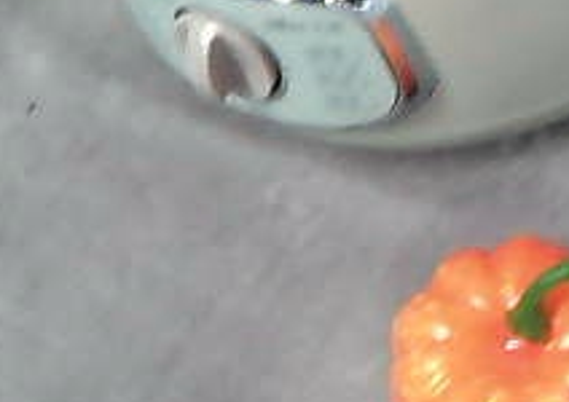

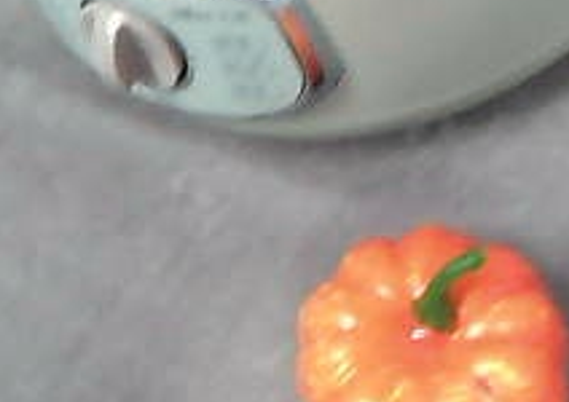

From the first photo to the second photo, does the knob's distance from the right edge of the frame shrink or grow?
Grow
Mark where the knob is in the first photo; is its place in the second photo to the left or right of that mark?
Left
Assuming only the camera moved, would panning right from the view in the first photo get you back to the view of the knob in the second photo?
Yes
